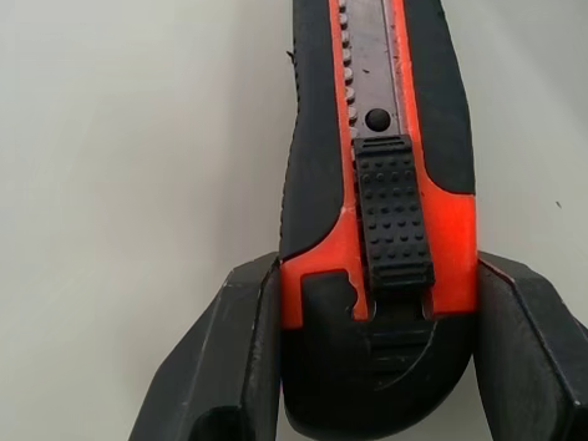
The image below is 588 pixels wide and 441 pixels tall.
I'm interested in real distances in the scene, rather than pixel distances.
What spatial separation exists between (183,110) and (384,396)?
7.6cm

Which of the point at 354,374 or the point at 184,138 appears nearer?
the point at 354,374

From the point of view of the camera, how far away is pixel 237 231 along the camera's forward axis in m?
0.101

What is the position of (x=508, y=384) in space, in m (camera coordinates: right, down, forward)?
(0.033, 0.025, 0.071)

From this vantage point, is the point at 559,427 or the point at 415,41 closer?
the point at 559,427

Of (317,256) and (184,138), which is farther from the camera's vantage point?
(184,138)

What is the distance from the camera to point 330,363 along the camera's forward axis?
8.3 cm

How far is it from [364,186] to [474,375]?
4.0 centimetres

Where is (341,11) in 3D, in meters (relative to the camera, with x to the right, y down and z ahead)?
(0.010, -0.045, 0.107)

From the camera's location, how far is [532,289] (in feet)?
0.238

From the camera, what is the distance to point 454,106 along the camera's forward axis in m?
0.097

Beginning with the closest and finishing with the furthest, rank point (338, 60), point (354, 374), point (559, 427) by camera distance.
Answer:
point (559, 427), point (354, 374), point (338, 60)

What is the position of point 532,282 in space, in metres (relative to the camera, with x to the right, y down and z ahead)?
(0.038, 0.010, 0.074)

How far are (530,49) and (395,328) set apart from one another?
0.079 metres

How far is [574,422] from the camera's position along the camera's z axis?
57 millimetres

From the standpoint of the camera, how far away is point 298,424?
0.085 metres

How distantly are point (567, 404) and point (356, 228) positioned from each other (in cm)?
4.5

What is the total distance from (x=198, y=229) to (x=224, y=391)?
0.155ft

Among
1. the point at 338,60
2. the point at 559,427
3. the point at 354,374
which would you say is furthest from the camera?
the point at 338,60

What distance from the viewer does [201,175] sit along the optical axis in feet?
0.355

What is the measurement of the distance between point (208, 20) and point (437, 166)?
0.067 metres

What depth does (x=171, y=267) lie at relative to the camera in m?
0.103

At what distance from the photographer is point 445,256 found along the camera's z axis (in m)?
0.086
